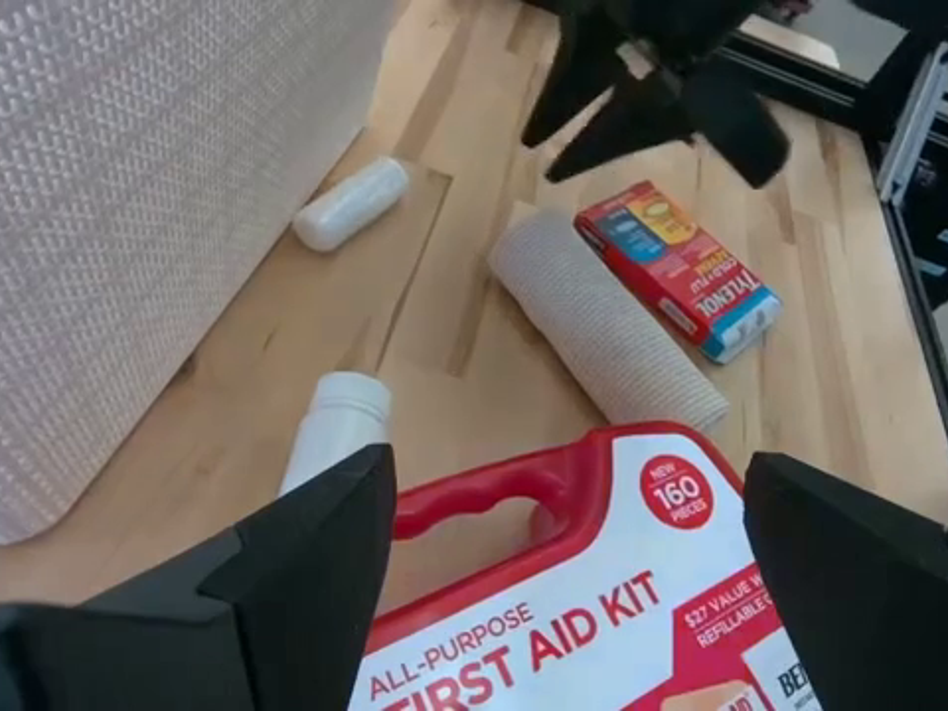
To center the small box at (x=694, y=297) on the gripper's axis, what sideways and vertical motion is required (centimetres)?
It's 10.3 cm to the right and 4.4 cm down.
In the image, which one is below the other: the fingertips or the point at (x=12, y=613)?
In the image, the point at (x=12, y=613) is below the fingertips.
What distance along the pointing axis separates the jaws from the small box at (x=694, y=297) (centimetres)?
Close to 29.8 cm.
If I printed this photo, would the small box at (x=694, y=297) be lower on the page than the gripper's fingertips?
No.
